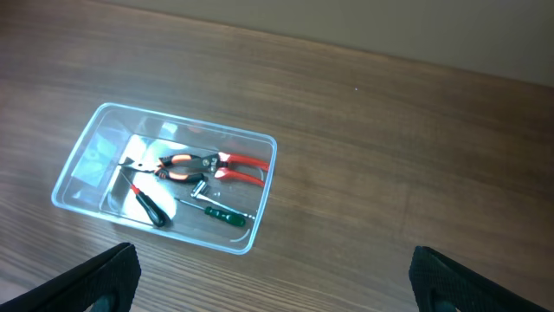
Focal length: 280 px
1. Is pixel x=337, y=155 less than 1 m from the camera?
yes
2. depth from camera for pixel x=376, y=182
0.515 m
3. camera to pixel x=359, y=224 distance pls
0.488 m
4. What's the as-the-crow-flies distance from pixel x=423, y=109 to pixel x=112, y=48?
0.707 m
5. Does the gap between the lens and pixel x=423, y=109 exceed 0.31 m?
yes
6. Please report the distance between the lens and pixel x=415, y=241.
0.475 m
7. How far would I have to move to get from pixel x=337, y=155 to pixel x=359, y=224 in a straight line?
0.132 m
